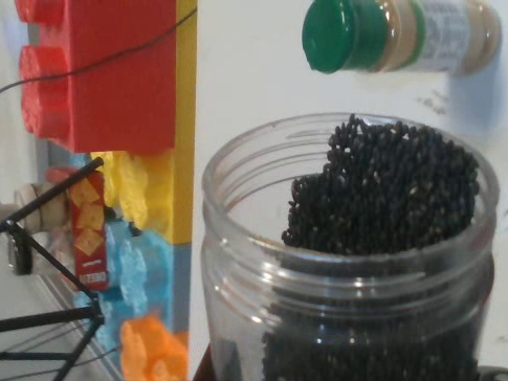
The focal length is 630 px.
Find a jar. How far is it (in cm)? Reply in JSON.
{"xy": [370, 36], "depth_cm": 29.4}
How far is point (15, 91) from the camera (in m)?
1.378
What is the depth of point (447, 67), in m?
0.331
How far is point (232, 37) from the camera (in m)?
0.560
